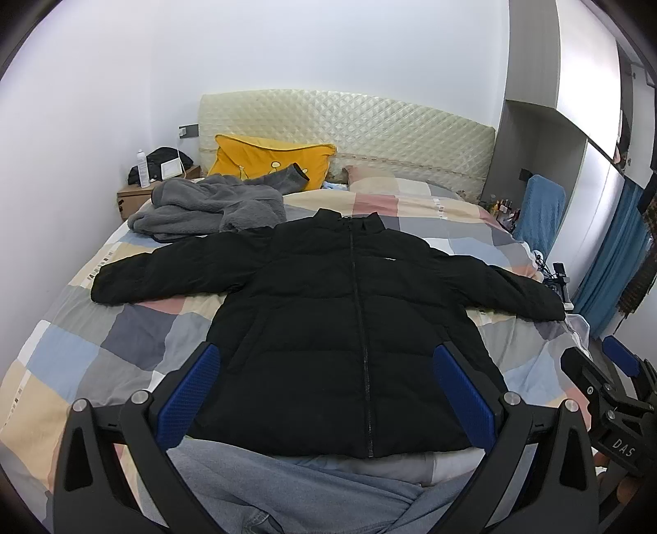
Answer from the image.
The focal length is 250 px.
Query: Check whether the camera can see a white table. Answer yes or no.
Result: no
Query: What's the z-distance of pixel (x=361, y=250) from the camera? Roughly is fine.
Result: about 0.67 m
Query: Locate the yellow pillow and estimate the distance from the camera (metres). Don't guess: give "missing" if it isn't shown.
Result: (x=267, y=160), 1.13 m
